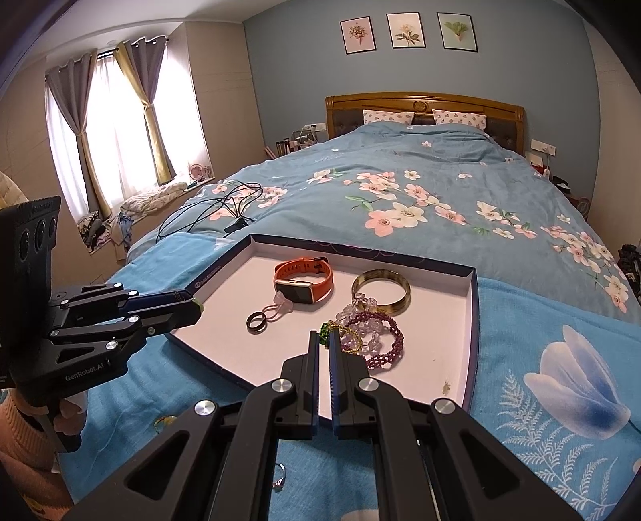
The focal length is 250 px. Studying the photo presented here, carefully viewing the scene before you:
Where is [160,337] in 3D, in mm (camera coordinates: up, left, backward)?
(-72, 194, -243)

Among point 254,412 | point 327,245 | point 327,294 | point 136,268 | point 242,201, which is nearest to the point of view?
point 254,412

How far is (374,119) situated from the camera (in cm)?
171.6

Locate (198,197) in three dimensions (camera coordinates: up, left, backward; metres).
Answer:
(0.375, 0.581, -1.012)

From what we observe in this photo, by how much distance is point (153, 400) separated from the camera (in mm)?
176

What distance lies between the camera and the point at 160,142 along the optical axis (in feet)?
5.844

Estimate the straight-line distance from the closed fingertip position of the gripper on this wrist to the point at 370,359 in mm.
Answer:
78

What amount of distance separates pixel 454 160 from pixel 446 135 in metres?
0.475

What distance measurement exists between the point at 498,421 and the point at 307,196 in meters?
0.620

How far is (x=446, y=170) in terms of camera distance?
899mm

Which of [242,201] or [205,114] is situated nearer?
[242,201]

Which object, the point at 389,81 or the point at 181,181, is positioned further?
the point at 181,181

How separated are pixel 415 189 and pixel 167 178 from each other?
2.393m

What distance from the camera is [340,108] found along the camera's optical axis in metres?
1.902

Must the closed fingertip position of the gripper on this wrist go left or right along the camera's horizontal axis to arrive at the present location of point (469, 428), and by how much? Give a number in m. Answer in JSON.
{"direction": "right", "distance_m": 0.043}

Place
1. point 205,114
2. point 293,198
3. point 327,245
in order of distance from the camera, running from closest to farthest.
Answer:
point 327,245, point 293,198, point 205,114

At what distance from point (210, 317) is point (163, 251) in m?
0.272

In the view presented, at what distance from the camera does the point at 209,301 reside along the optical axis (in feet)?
0.935

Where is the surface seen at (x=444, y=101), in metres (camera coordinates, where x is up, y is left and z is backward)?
(1.417, -0.994, -1.424)

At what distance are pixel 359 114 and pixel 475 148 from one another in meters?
1.106

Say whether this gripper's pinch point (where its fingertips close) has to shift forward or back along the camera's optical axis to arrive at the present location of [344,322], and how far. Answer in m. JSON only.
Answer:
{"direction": "forward", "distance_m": 0.092}

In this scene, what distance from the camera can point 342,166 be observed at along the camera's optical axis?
0.849 meters

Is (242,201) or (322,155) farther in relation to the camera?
(322,155)

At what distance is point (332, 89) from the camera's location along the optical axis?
1.876 metres

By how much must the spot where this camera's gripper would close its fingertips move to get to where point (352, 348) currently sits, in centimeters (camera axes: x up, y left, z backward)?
(-2.4, -2.5, -7.5)

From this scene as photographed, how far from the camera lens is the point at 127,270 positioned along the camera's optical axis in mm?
386

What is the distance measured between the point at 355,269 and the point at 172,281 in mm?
266
